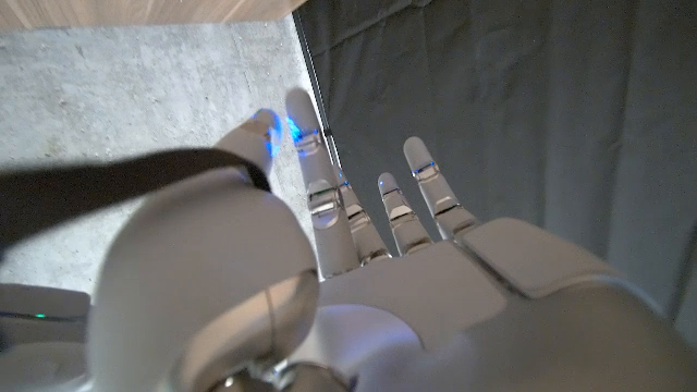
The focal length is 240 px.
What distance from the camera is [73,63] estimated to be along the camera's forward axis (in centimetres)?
47.1

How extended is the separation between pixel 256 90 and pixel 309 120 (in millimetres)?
678

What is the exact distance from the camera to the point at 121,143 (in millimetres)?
532

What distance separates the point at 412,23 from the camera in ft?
1.652

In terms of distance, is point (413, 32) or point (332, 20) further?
point (332, 20)

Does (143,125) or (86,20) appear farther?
(143,125)

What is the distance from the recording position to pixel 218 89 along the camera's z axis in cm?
63.7

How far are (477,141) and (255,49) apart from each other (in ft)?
2.035

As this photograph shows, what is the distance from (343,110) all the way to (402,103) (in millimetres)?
215

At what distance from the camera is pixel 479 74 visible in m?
0.449

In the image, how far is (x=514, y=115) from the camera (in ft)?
1.422

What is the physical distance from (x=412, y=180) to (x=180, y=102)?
0.611 metres

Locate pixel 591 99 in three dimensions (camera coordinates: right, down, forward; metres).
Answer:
(0.365, -0.138, 0.356)

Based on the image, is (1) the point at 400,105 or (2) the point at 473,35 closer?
(2) the point at 473,35

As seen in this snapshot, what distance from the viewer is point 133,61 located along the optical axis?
0.524 metres

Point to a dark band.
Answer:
[132,180]

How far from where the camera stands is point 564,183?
41.6 centimetres

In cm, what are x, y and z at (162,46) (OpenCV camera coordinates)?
(-41.0, -32.6, 55.2)
